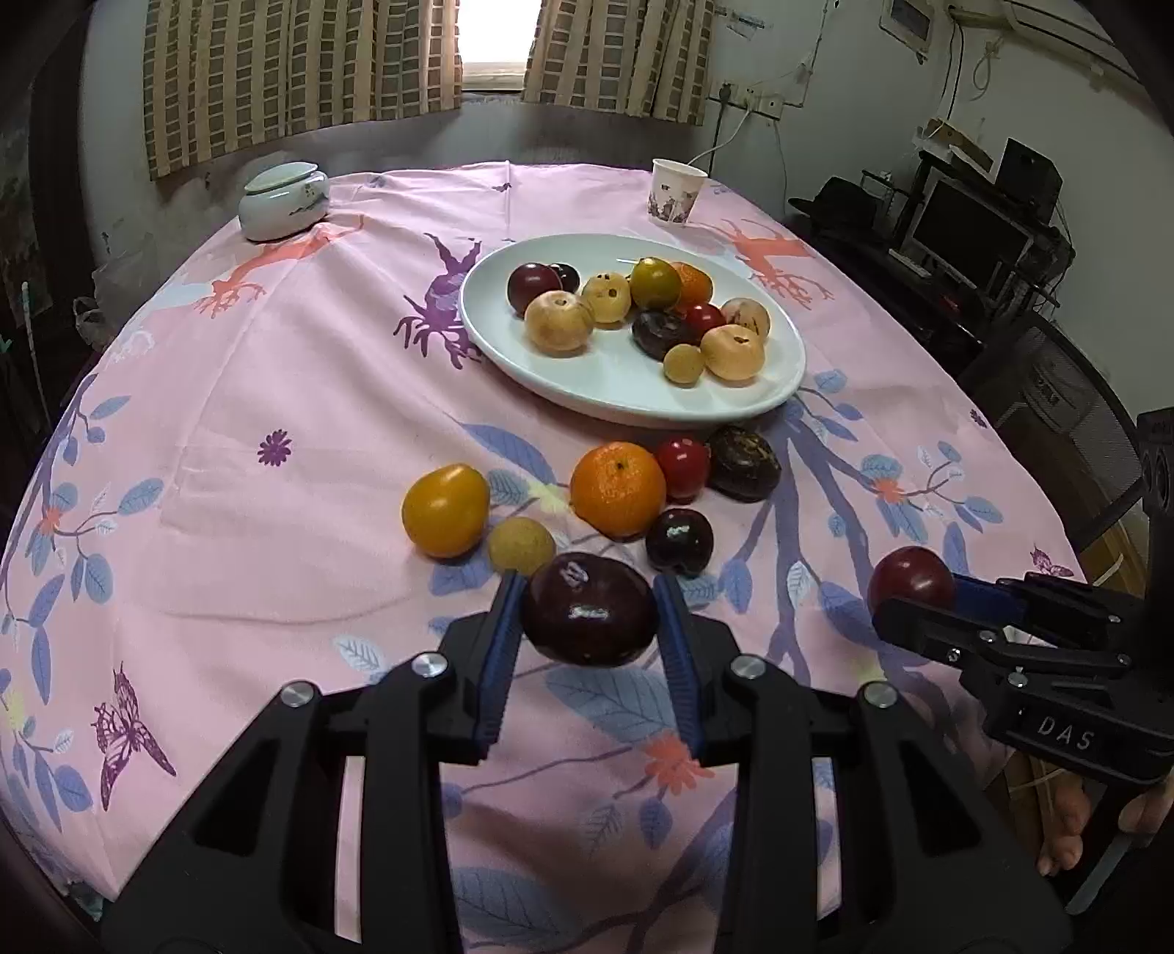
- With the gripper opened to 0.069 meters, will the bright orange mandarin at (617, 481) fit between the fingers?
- Yes
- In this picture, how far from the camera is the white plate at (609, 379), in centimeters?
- Estimated at 28.6 centimeters.
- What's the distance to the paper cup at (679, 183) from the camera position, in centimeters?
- It's about 46.9 centimeters away.
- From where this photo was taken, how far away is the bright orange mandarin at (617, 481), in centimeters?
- Roughly 20.1 centimeters from the viewpoint.
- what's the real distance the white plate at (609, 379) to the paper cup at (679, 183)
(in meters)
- My estimate is 0.358 meters.
